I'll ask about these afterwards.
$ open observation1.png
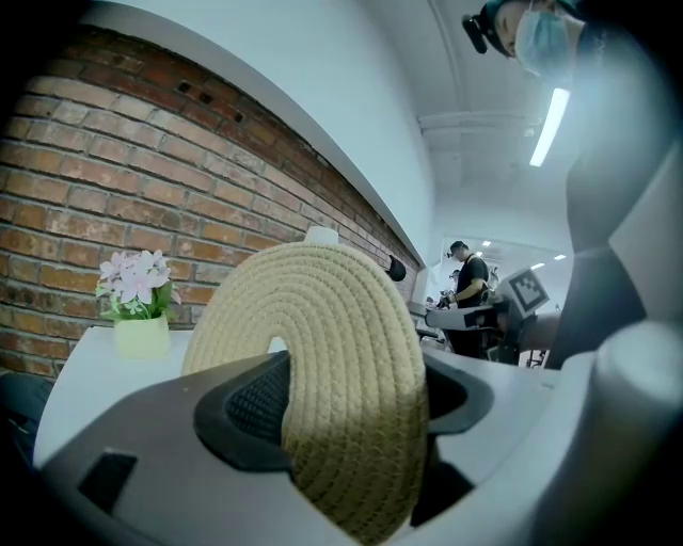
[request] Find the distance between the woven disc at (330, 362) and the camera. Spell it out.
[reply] seventy-five millimetres
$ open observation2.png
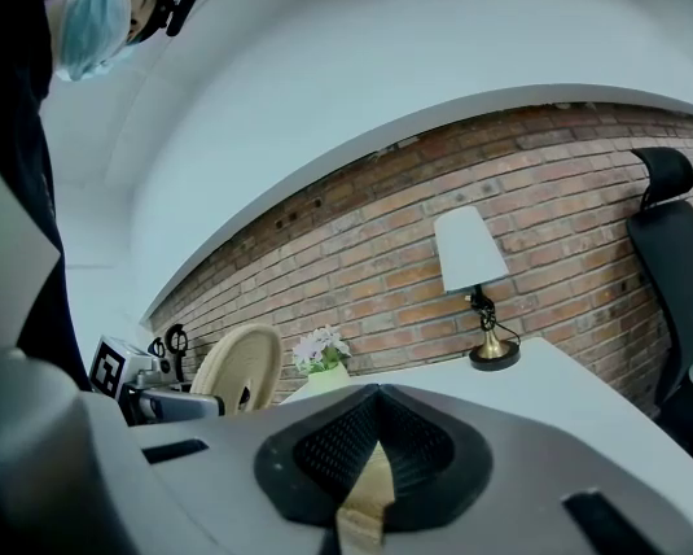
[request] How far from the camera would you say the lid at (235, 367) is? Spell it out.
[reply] two hundred twenty-nine millimetres
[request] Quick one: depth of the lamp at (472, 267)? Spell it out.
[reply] three hundred sixty-six millimetres
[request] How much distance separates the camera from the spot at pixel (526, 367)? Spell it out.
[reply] two hundred ninety-one millimetres
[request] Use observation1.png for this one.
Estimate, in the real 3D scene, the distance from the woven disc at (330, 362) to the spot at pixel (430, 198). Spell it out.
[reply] two thousand eight hundred twenty-seven millimetres
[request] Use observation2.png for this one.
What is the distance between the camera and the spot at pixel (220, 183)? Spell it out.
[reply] seven hundred forty-two millimetres
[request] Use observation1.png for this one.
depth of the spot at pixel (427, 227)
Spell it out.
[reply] two thousand two hundred twenty-eight millimetres
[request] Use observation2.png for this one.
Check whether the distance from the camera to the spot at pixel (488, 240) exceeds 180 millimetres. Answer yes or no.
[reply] yes
